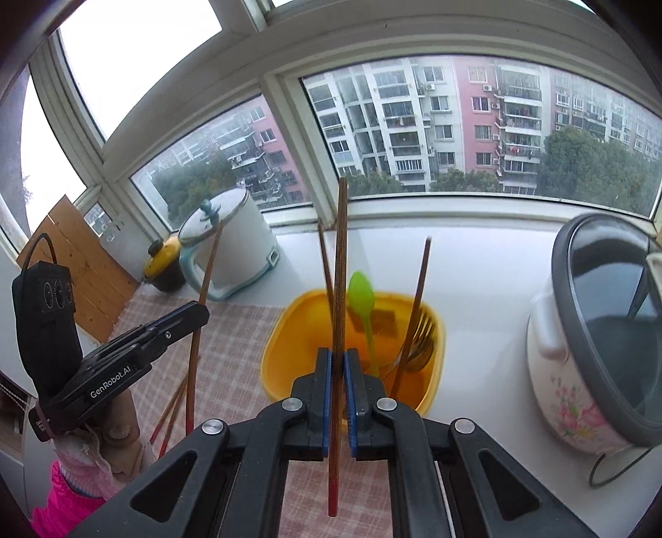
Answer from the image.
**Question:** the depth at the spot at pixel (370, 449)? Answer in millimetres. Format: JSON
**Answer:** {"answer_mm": 65}

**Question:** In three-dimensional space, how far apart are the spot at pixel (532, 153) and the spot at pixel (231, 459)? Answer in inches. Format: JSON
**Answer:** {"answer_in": 21.8}

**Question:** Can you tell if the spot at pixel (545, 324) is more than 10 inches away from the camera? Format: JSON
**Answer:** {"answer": false}

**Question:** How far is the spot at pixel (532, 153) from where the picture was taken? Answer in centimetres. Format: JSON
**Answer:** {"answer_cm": 30.9}

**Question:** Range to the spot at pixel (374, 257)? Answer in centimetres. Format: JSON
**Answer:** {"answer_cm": 44.3}

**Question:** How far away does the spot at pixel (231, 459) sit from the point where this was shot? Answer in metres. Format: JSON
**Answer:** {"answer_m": 0.061}

